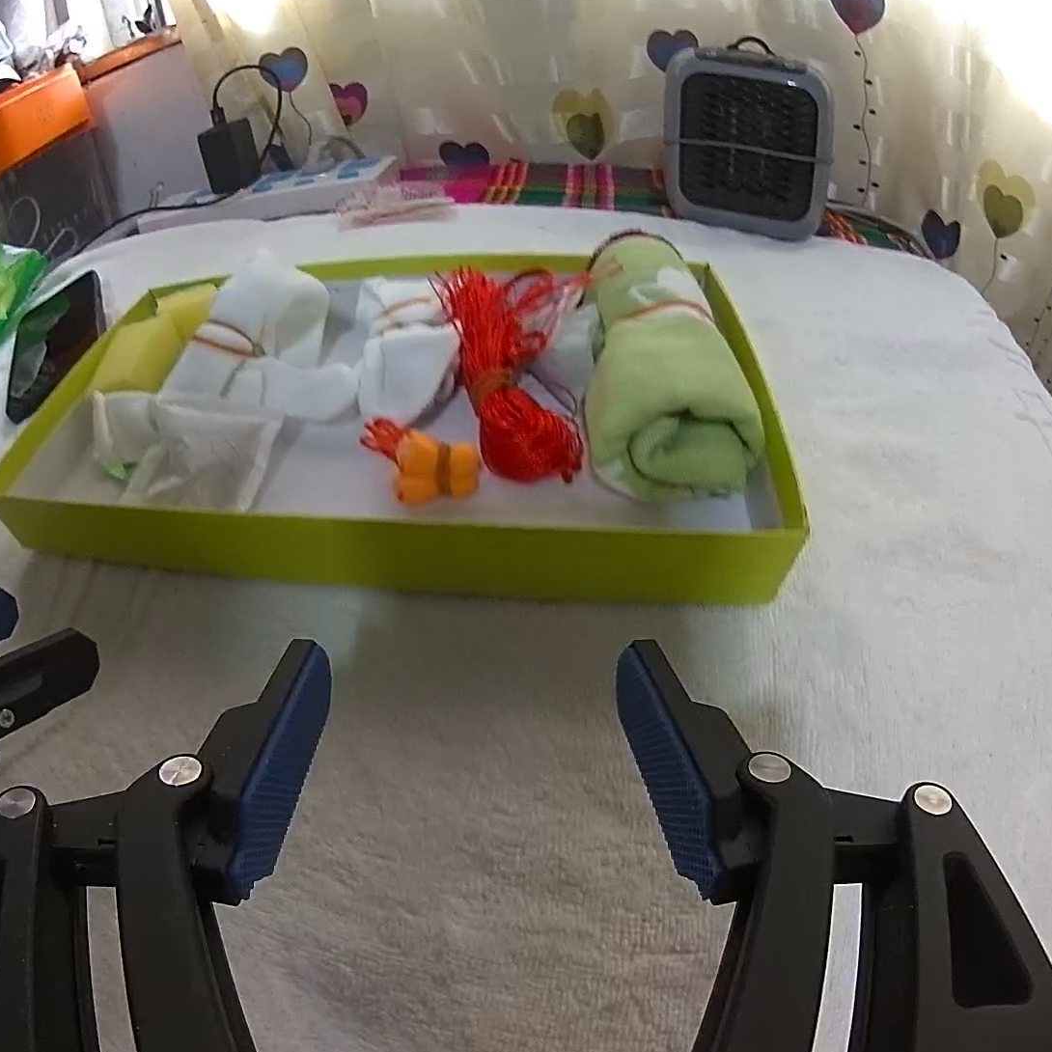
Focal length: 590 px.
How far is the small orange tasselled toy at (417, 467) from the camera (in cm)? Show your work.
Physical span ≈ 2.2 cm
Opposite edges: (407, 503), (427, 434)
Span in the image = sqrt((427 - 407)^2 + (503 - 434)^2) = 72 px
Distance from the camera = focal length * physical span / span in the image = 590 * 2.2 / 72 = 18.0 cm
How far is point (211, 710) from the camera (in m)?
0.149
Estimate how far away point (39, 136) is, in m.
0.389
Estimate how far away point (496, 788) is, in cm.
12.9
